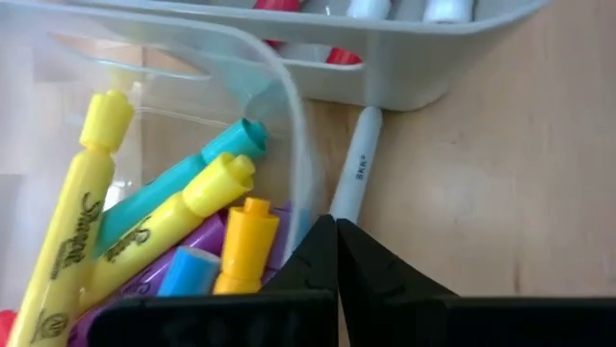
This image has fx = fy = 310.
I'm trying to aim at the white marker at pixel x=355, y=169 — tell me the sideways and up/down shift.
Jog 0.8 centimeters to the right and 1.4 centimeters up.
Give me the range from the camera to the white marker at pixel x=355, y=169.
Roughly 13.0 centimeters.
